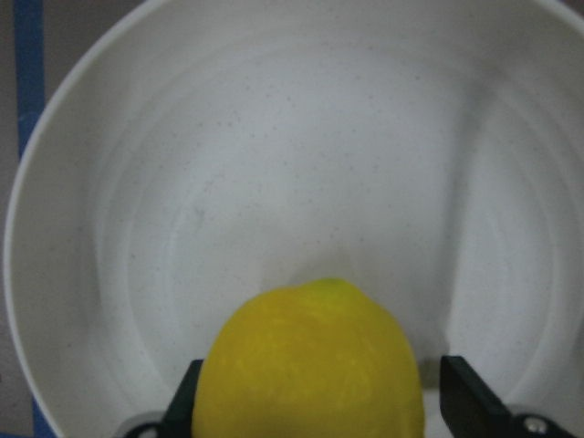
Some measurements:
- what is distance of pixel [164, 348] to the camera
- Maybe 6.0 inches.
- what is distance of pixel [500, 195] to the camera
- Maybe 5.2 inches.
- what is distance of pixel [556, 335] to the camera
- Maybe 5.4 inches.
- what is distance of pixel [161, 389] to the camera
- Maybe 6.1 inches.
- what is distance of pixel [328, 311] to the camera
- Maybe 4.8 inches.
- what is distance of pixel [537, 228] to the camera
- Maybe 5.2 inches.
